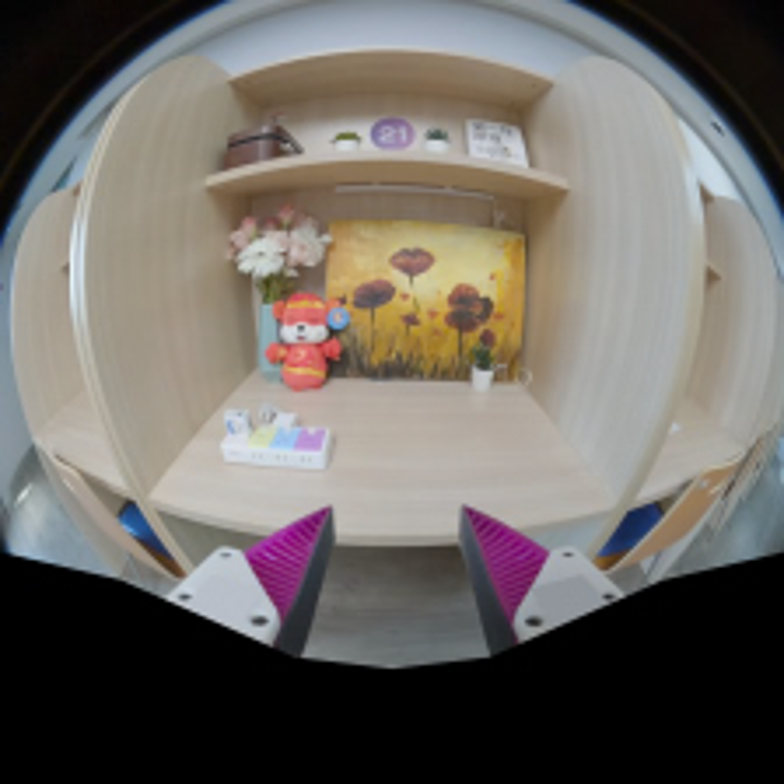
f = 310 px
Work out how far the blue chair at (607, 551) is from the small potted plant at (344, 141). 1.126 m
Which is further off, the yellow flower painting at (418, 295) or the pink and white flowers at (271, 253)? the yellow flower painting
